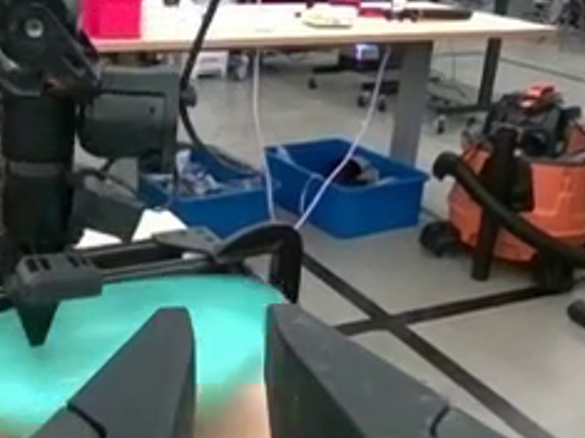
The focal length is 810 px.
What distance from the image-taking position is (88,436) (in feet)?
0.218

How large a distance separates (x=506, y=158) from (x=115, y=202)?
7.303ft

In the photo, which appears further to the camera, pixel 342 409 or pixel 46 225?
pixel 46 225

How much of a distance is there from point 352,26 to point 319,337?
271.6cm

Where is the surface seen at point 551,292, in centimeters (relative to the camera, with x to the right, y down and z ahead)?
(79.3, 22.8, 271.0)

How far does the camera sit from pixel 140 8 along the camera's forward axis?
2.355 meters

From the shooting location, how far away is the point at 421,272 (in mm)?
2721

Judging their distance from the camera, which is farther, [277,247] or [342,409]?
[277,247]

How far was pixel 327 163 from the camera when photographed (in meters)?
3.181

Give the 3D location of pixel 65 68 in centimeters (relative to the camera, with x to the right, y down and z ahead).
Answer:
(-15.8, -10.5, 53.8)

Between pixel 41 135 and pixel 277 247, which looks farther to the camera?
pixel 277 247

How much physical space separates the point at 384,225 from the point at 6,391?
8.344 feet

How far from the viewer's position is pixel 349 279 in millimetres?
2618

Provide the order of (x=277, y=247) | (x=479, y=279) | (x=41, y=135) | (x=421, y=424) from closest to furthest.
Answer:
(x=421, y=424)
(x=41, y=135)
(x=277, y=247)
(x=479, y=279)

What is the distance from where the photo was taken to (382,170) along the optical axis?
3135mm

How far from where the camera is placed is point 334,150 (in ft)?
10.463

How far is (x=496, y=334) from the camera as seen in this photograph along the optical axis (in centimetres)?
239.9

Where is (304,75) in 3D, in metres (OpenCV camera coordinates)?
(0.056, -0.890, 5.021)

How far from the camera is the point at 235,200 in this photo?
2.763 m

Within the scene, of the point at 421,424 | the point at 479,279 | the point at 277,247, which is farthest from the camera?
the point at 479,279

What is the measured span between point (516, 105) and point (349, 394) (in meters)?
2.738

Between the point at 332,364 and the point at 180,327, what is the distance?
19 mm

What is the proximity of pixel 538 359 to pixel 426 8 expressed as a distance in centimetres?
145.8
